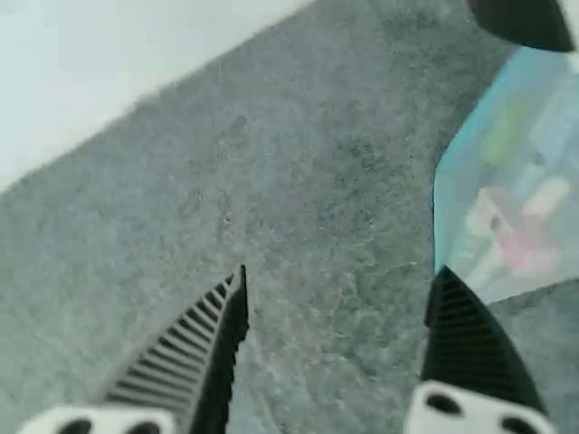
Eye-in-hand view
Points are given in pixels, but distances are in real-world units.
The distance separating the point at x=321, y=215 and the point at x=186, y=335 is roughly 27 centimeters.
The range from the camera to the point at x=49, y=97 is 43 centimeters.
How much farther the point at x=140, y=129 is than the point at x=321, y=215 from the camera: 7 centimeters.
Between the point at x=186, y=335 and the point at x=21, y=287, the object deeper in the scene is the point at x=21, y=287.
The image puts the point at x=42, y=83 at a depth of 42 centimeters.
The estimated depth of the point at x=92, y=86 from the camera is 45 centimeters.
